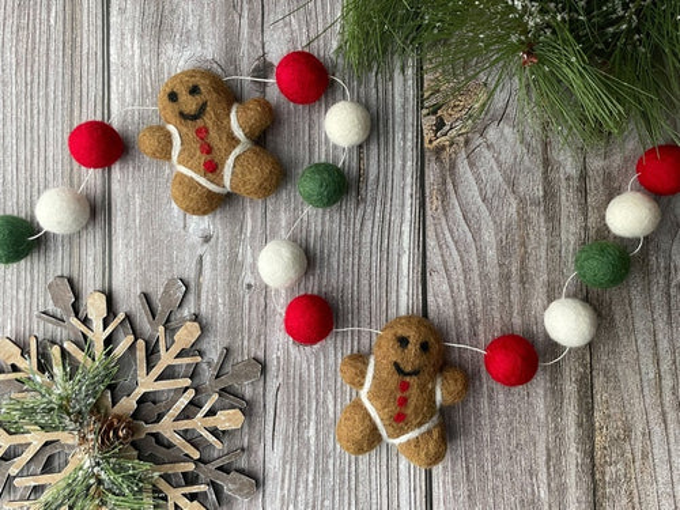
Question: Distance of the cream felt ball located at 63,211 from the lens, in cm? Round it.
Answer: 53

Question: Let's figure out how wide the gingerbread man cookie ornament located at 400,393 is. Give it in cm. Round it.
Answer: 6

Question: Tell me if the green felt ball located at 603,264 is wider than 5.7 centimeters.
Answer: No

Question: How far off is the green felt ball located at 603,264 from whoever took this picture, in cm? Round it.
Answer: 50

